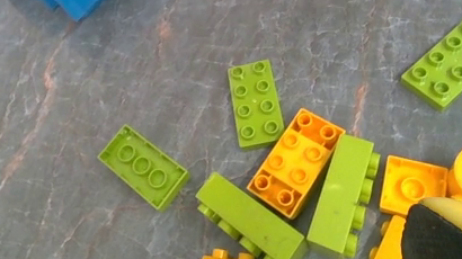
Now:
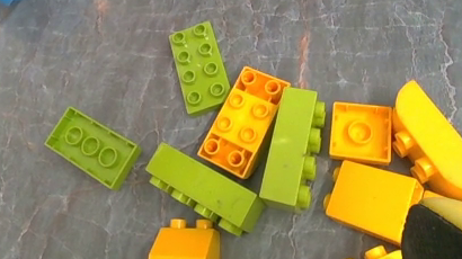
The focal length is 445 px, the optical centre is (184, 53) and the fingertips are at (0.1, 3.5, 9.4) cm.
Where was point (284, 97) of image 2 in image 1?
[339, 143]
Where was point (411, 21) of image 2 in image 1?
out of view
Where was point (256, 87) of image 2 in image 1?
[311, 130]
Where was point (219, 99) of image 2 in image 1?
[272, 137]
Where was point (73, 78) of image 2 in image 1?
[130, 97]
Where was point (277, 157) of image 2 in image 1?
[328, 202]
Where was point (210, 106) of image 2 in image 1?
[262, 142]
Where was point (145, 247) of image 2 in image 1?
out of view
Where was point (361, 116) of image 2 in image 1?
[415, 173]
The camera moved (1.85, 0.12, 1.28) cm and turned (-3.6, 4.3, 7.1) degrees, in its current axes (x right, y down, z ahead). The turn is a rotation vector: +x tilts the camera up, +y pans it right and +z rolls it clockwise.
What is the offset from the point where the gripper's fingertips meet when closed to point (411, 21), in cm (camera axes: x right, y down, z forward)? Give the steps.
Match in image 1: out of view, so can't triangulate
Depth by eye ≈ 28.1 cm
Right of the camera ≈ 14.5 cm
Down from the camera ≈ -2.0 cm
Offset = (right, down, depth) − fingertips = (14.5, -2.0, 28.1) − (0.1, 3.5, 9.4) = (14.4, -5.5, 18.7) cm
Between the fingers? no
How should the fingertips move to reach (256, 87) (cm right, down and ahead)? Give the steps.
Match in image 1: (311, 130)
Lens distortion: small
Corrected for the turn = (311, 130) rotated by (3.6, -4.3, -7.1) degrees = (281, 87)
Disparity in x = 281 − 256 = 25 px
Pixels from centre = 281 − 184 = 97 px
Depth = (focal length × move right − pixels from centre × move ahead) / disparity = (445 × 1.85 − 97 × 1.28) / 25 = (823.25 − 124.16) / 25 = 699.09 / 25 = 28.0 cm
Right of the camera = (x − centre x) × depth / focal length = (256 − 184) × 28.0 / 445 = 4.5 cm
Down from the camera = (y − centre y) × depth / focal length = (87 − 53) × 28.0 / 445 = 2.1 cm
Offset = (right, down, depth) − fingertips = (4.5, 2.1, 28.0) − (0.1, 3.5, 9.4) = (4.4, -1.4, 18.6) cm
Between the fingers? no
